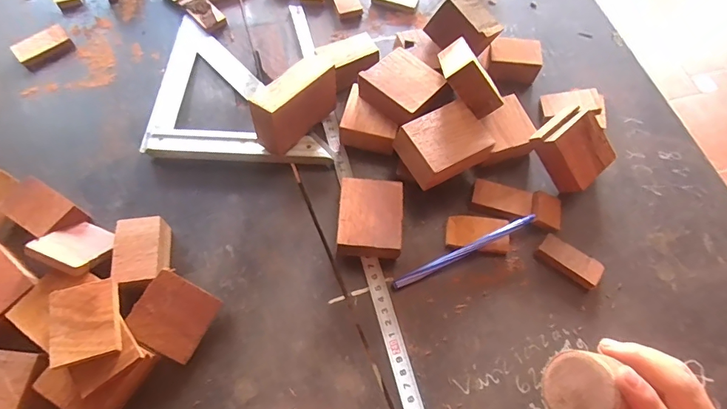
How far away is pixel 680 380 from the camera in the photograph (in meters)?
0.27

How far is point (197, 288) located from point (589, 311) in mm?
328

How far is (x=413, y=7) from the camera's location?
0.51 m

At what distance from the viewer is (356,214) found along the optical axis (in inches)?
14.23

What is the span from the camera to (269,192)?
1.326ft

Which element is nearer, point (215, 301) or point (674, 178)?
point (215, 301)

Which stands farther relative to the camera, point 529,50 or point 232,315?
point 529,50

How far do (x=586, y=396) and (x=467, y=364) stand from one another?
0.320 feet

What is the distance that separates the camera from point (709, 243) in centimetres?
39.0

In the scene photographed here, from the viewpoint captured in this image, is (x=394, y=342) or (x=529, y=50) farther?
(x=529, y=50)

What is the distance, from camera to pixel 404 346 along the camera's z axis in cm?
34.6

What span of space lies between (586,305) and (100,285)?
38.9 centimetres

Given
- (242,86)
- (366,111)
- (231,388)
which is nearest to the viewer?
(231,388)

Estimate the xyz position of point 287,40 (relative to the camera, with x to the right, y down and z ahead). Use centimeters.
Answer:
(-8.7, -18.6, 48.7)

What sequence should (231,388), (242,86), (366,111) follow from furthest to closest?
(242,86) > (366,111) > (231,388)

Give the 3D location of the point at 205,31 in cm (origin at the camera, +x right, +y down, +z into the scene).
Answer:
(-17.9, -19.5, 48.5)

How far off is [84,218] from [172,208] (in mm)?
72

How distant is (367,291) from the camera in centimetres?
36.4

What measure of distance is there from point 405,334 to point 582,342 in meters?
0.15

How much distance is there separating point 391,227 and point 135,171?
25.3 centimetres

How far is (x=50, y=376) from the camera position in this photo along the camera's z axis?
304 millimetres

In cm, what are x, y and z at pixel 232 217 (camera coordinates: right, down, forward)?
(-12.0, 1.2, 39.2)

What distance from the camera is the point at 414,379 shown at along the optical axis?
335 millimetres
